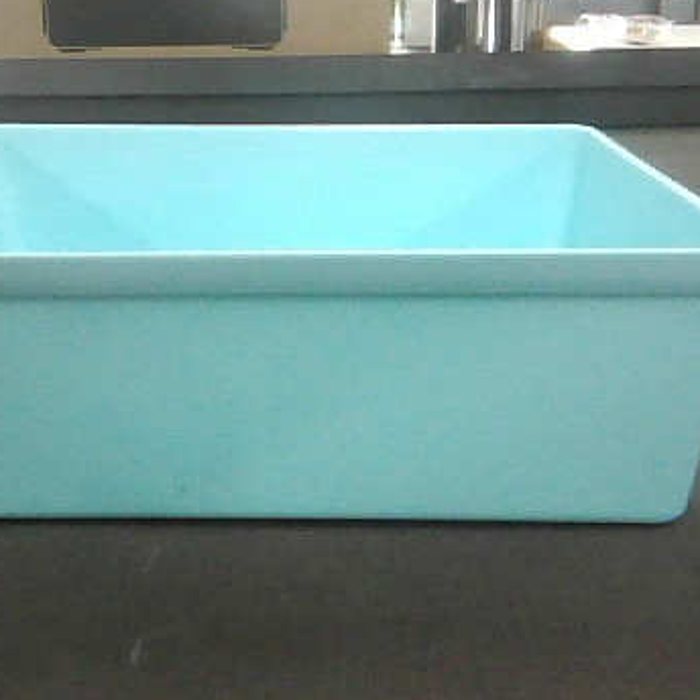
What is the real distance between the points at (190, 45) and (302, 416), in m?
0.83
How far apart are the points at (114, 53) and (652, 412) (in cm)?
87.6
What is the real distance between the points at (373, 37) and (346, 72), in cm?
5.1
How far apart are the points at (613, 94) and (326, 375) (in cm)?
83.9
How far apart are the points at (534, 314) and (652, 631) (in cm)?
10.2
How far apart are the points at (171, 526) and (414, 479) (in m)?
0.09
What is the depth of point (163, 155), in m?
0.53
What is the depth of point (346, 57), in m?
1.04
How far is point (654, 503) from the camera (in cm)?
34.2
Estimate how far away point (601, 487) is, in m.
0.34
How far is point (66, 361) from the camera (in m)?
0.33
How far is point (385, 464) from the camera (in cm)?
34.0
